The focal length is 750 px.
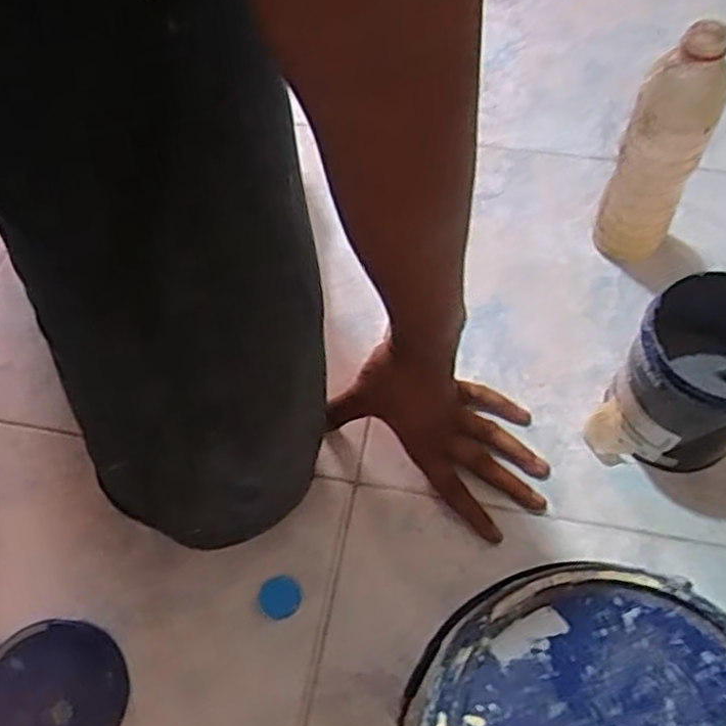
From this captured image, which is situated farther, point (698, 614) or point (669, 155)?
point (669, 155)

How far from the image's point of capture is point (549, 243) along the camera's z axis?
2.351ft

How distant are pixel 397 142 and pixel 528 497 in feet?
1.026

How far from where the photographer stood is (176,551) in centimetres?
59.4

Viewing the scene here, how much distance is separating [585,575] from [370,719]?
0.783 ft

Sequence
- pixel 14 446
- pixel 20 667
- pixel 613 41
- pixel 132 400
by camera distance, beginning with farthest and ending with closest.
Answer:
1. pixel 613 41
2. pixel 14 446
3. pixel 20 667
4. pixel 132 400

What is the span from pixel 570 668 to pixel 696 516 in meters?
0.278

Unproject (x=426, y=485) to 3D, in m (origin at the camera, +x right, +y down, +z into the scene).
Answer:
(0.051, 0.098, 0.597)

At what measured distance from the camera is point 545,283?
700 millimetres

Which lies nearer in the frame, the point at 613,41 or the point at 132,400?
the point at 132,400

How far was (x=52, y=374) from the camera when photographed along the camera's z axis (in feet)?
2.232

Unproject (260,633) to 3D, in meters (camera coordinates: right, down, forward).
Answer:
(-0.078, 0.206, 0.563)

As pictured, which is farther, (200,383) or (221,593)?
(221,593)

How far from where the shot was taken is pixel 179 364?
469mm

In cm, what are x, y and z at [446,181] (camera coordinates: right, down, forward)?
(4.8, -10.4, 43.6)

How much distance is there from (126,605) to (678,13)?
33.47 inches

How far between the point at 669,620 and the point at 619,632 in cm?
2.6

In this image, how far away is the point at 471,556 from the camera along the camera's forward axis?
1.883ft

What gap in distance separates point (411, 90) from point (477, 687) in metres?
0.297

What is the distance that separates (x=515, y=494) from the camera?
1.965ft

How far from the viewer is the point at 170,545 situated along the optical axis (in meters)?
0.598

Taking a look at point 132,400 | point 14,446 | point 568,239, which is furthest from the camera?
point 568,239

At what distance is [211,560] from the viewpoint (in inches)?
23.14
